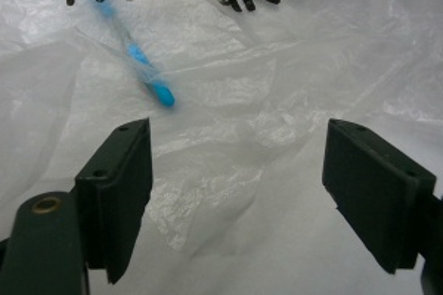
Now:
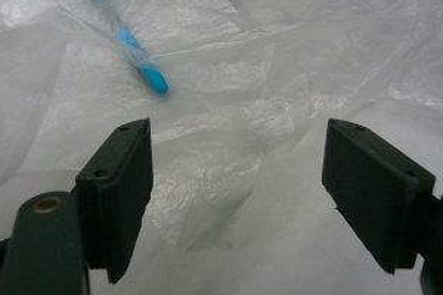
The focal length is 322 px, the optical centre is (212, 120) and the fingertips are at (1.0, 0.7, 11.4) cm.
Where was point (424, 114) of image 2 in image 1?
[417, 129]
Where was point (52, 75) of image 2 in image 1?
[69, 91]
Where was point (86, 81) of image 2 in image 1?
[97, 94]
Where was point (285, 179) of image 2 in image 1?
[285, 189]
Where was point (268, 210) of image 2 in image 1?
[268, 218]
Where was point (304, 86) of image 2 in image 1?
[304, 100]
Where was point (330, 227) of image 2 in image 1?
[328, 236]
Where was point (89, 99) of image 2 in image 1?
[99, 111]
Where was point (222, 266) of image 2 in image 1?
[225, 271]
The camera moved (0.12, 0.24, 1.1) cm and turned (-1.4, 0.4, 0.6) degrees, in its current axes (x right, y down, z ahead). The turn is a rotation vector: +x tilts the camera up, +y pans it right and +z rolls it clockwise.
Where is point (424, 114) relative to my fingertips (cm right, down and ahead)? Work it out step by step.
Same point in image 1: (417, 129)
Lens distortion: small, but there's too little parallax to triangulate reliably
Depth ≈ 16.8 cm
Right of the camera = (x - centre x) × depth / focal length = (424 - 212) × 16.8 / 322 = 11.1 cm
Down from the camera = (y - centre y) × depth / focal length = (114 - 120) × 16.8 / 322 = -0.3 cm
From the fingertips = (right, down, depth) - fingertips = (11.1, -0.3, 16.8) - (1.0, 0.7, 11.4) = (10.1, -1.0, 5.4) cm
Would closing now pinch that exact spot? no
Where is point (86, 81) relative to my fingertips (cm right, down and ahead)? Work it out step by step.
Same point in image 1: (97, 94)
Lens distortion: small
With the camera's turn undone = (97, 94) rotated by (1.4, -0.4, -0.6) degrees = (94, 87)
Disparity in x = 94 - 86 = 8 px, too small to triangulate
Depth ≈ 17.5 cm
Right of the camera = (x - centre x) × depth / focal length = (86 - 212) × 17.5 / 322 = -6.8 cm
Down from the camera = (y - centre y) × depth / focal length = (81 - 120) × 17.5 / 322 = -2.1 cm
From the fingertips = (right, down, depth) - fingertips = (-6.8, -2.1, 17.5) - (1.0, 0.7, 11.4) = (-7.8, -2.8, 6.1) cm
Would closing now pinch that exact spot? no
